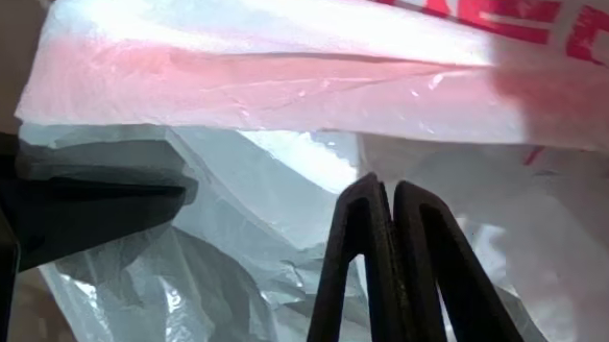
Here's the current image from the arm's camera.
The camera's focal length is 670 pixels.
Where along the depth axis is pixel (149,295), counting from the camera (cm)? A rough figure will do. 27 cm, roughly.
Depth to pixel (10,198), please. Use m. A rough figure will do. Its depth is about 0.22 m.
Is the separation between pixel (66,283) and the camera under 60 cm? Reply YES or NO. YES.
